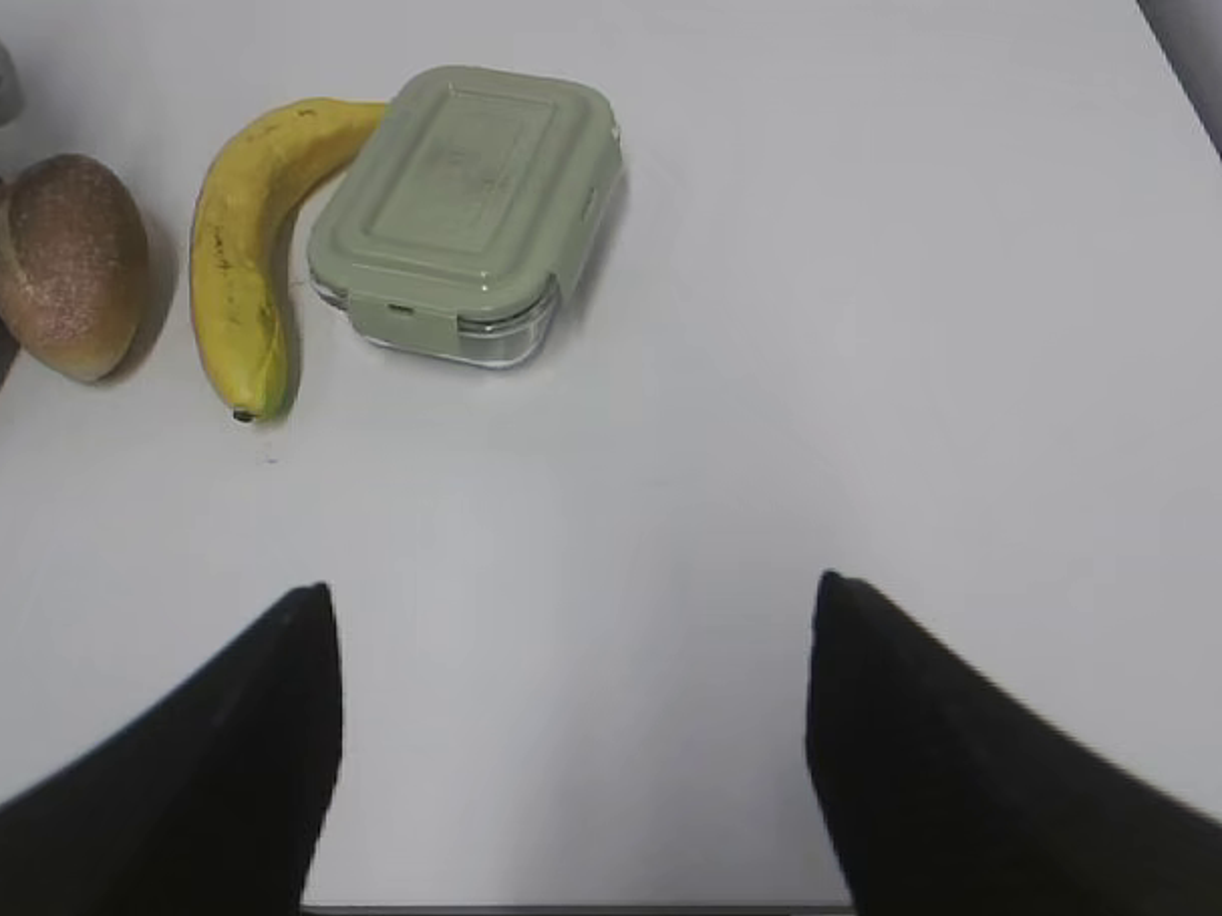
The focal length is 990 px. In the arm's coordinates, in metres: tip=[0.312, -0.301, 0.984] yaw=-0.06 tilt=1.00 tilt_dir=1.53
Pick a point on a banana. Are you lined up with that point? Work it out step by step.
Banana: at (246, 242)
Going straight down, the gripper lands at: (582, 913)
Offset right in the image ≈ -0.141 m
Offset up in the image ≈ 0.265 m
Image right, in the arm's axes = (cos(yaw), sin(yaw)) = (cos(-0.06), sin(-0.06)) = (0.998, -0.060)
Image up, in the arm's axes = (-sin(yaw), cos(yaw)) = (0.060, 0.998)
Move = offset right × image right + offset up × image up = -0.141 × (0.998, -0.060) + 0.265 × (0.060, 0.998) = (-0.125, 0.273) m
New position = tip + move = (0.312, -0.301) + (-0.125, 0.273) = (0.187, -0.028) m
Length of the move = √((-0.125)² + 0.273²) = 0.300 m
Lined up (within 0.02 m)? 0.300 ≥ 0.02, so no
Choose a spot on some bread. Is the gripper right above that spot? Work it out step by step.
Bread: at (65, 264)
Going straight down, the gripper lands at: (582, 913)
Offset right in the image ≈ -0.204 m
Offset up in the image ≈ 0.236 m
Image right, in the arm's axes = (cos(yaw), sin(yaw)) = (cos(-0.06), sin(-0.06)) = (0.998, -0.060)
Image up, in the arm's axes = (-sin(yaw), cos(yaw)) = (0.060, 0.998)
Move = offset right × image right + offset up × image up = -0.204 × (0.998, -0.060) + 0.236 × (0.060, 0.998) = (-0.189, 0.248) m
New position = tip + move = (0.312, -0.301) + (-0.189, 0.248) = (0.123, -0.053) m
Length of the move = √((-0.189)² + 0.248²) = 0.312 m
Lined up (within 0.02 m)? 0.312 ≥ 0.02, so no
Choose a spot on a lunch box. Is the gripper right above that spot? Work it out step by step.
Lunch box: at (468, 212)
Going straight down, the gripper lands at: (582, 913)
Offset right in the image ≈ -0.042 m
Offset up in the image ≈ 0.249 m
Image right, in the arm's axes = (cos(yaw), sin(yaw)) = (cos(-0.06), sin(-0.06)) = (0.998, -0.060)
Image up, in the arm's axes = (-sin(yaw), cos(yaw)) = (0.060, 0.998)
Move = offset right × image right + offset up × image up = -0.042 × (0.998, -0.060) + 0.249 × (0.060, 0.998) = (-0.027, 0.251) m
New position = tip + move = (0.312, -0.301) + (-0.027, 0.251) = (0.285, -0.050) m
Length of the move = √((-0.027)² + 0.251²) = 0.252 m
Lined up (within 0.02 m)? 0.252 ≥ 0.02, so no
